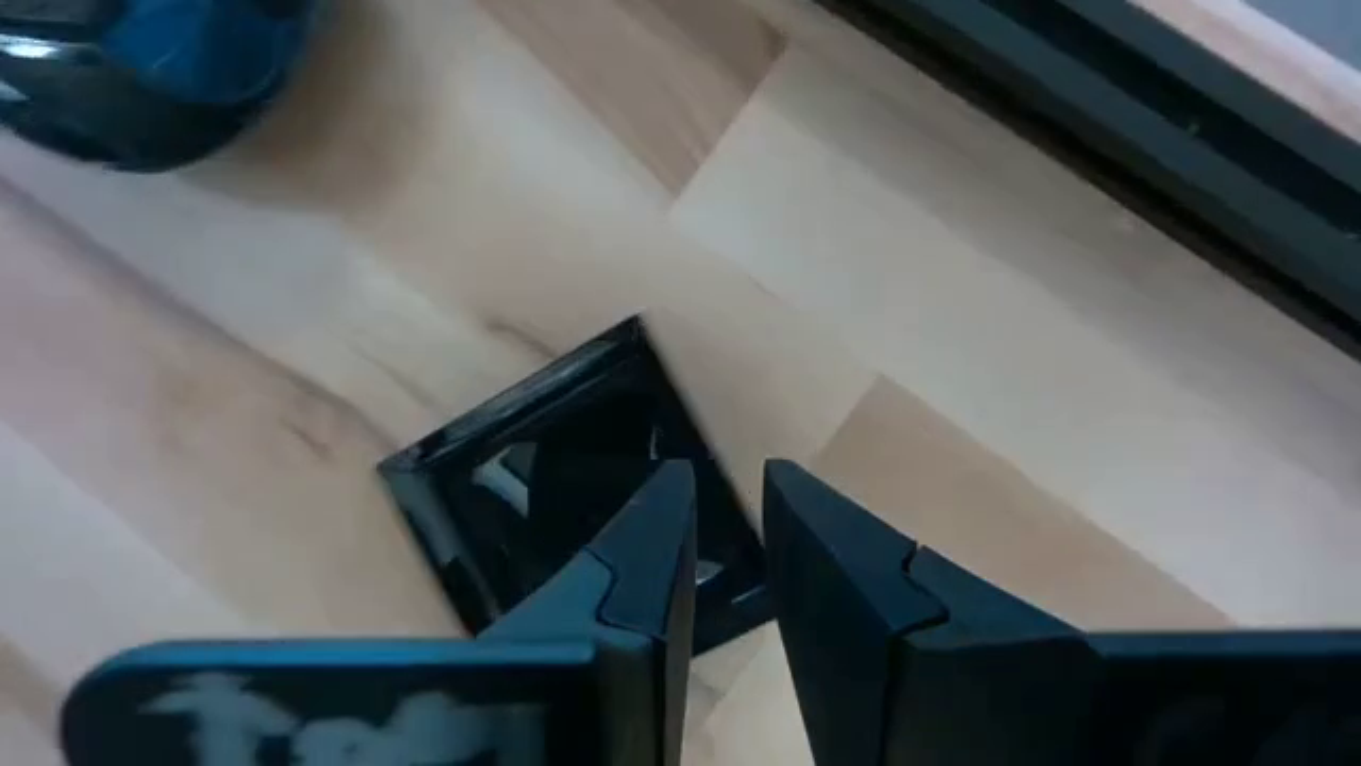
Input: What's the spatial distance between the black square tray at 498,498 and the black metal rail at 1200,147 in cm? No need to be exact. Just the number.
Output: 15
